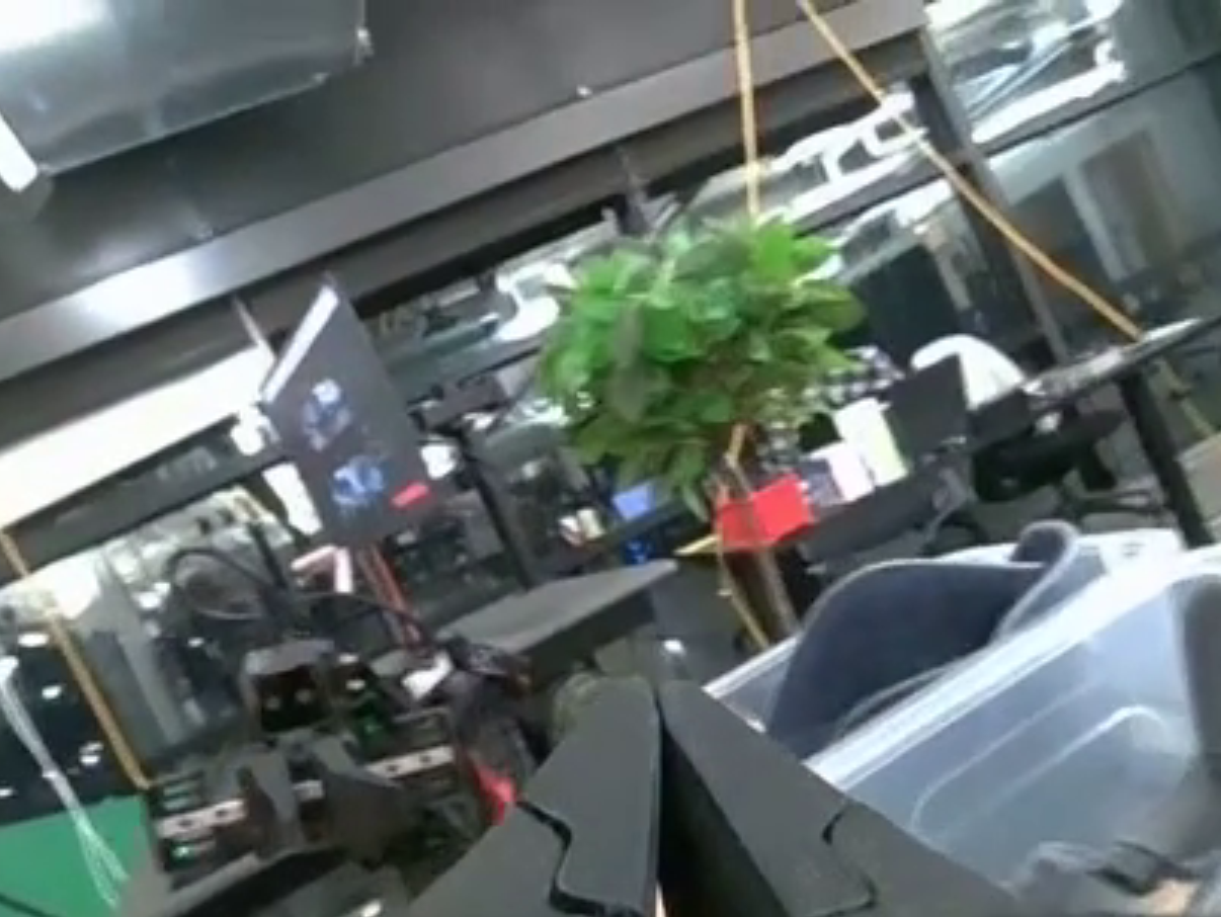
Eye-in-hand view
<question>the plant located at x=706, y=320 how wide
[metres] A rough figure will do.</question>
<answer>0.22</answer>
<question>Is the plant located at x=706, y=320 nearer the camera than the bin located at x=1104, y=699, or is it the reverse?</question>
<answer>bin</answer>
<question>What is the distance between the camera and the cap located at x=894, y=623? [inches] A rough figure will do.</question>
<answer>18</answer>
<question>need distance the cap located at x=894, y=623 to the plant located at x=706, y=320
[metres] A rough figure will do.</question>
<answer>0.27</answer>
